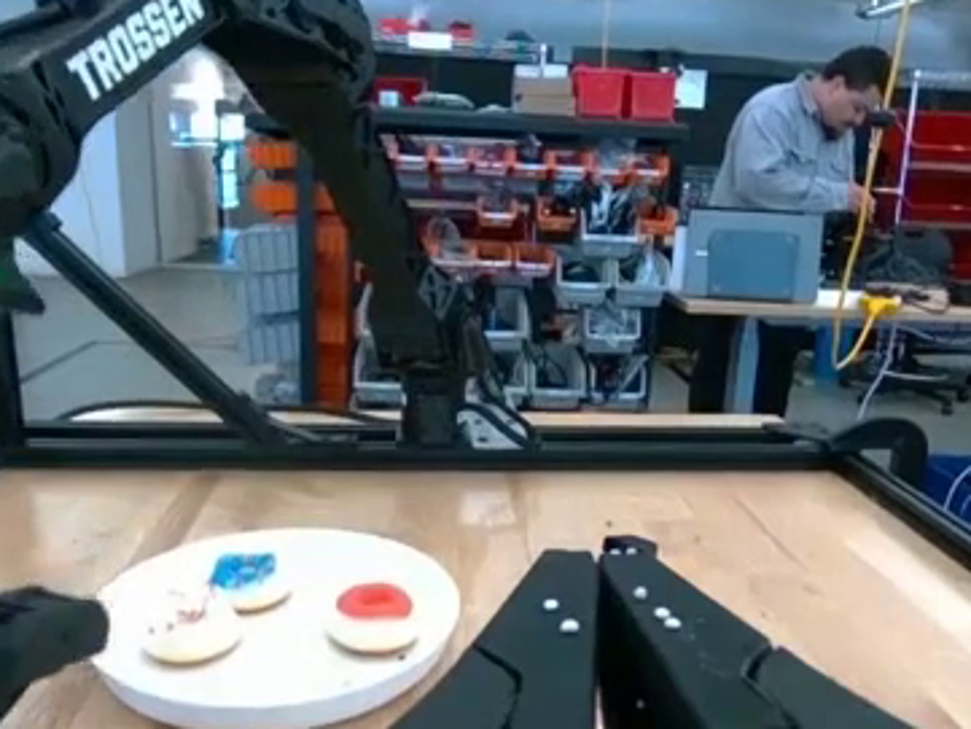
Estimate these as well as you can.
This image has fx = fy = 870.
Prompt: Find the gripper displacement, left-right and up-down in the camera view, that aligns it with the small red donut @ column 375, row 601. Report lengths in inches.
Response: 3.2 to the left / 7.8 down

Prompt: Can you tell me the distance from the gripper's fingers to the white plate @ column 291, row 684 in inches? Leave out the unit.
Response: 13.5

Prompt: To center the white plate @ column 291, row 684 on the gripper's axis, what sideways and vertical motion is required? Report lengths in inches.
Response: 4.5 to the left / 8.2 down

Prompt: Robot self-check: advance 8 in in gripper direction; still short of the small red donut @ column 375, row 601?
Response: Yes.

